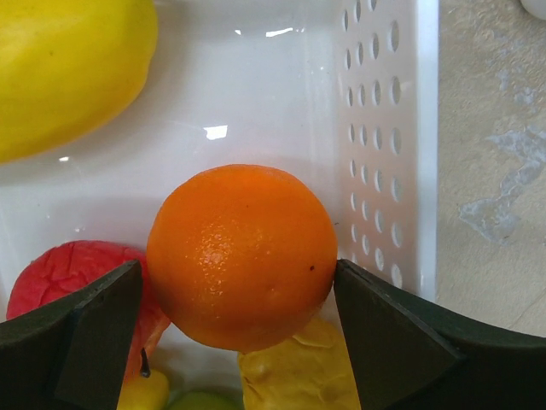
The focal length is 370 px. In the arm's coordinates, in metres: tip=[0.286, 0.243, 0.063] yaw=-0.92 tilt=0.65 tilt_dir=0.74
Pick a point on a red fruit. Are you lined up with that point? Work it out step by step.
Red fruit: at (76, 262)
Spot straight below the gripper: (237, 275)
Error right in the image ≈ -0.069 m
Error up in the image ≈ 0.004 m
Image right, in the arm's axes = (cos(yaw), sin(yaw)) = (cos(-0.92), sin(-0.92)) = (0.606, -0.796)
Image up, in the arm's axes = (-sin(yaw), cos(yaw)) = (0.796, 0.606)
Move = error right × image right + error up × image up = -0.069 × (0.606, -0.796) + 0.004 × (0.796, 0.606) = (-0.039, 0.057) m
Goal = tip + move = (0.286, 0.243) + (-0.039, 0.057) = (0.247, 0.300) m
Distance to move = √((-0.039)² + 0.057²) = 0.069 m
Lined up (within 0.02 m)? 0.069 ≥ 0.02, so no
